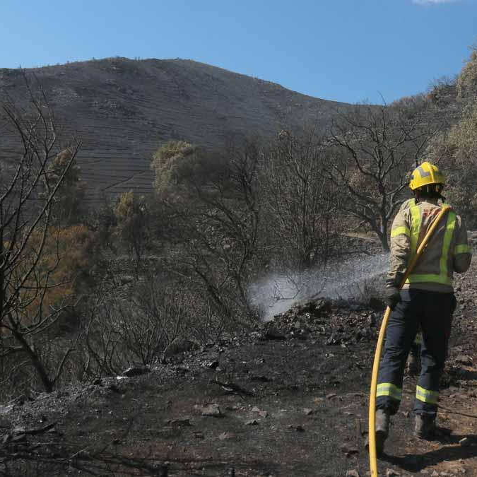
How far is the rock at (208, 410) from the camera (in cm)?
496.1
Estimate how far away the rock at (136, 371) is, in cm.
593.9
